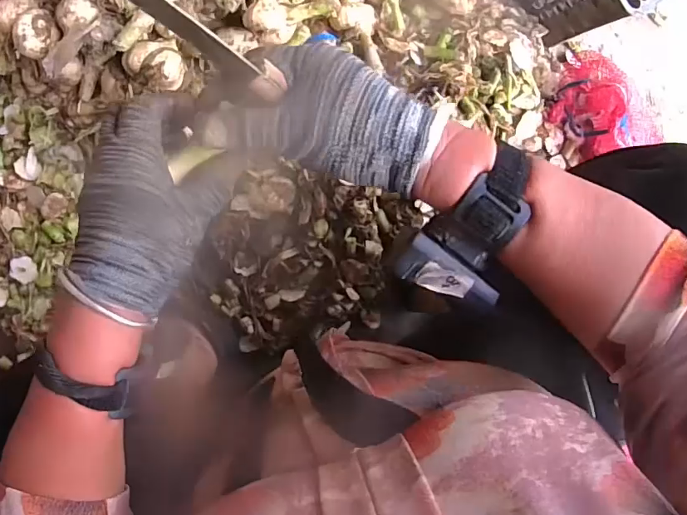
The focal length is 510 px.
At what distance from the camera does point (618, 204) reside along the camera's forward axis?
0.260 meters

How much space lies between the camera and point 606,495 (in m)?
0.180

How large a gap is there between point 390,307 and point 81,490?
528mm

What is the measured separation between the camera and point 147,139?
0.271m

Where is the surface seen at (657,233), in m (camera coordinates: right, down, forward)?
(0.183, -0.013, 0.255)

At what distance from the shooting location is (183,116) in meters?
0.308

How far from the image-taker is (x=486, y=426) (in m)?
0.233

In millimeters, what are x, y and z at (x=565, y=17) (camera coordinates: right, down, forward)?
(310, -312, 584)

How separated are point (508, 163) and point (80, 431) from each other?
28.0cm

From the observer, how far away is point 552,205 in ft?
0.855

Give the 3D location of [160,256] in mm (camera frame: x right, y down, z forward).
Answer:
(-101, 0, 270)

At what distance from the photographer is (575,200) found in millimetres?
261

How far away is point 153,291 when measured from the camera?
0.887 ft

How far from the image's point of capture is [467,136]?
10.48 inches
